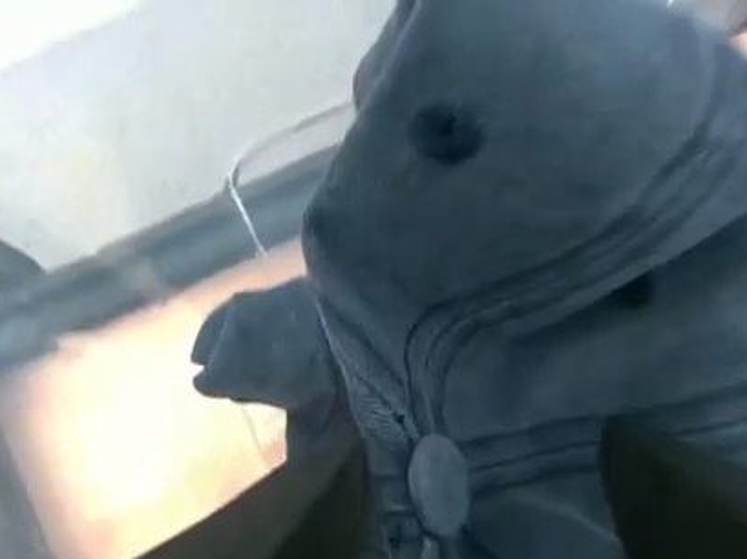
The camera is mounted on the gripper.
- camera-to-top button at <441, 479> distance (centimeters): 10.7
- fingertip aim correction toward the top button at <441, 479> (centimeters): left 0.7 and down 0.5
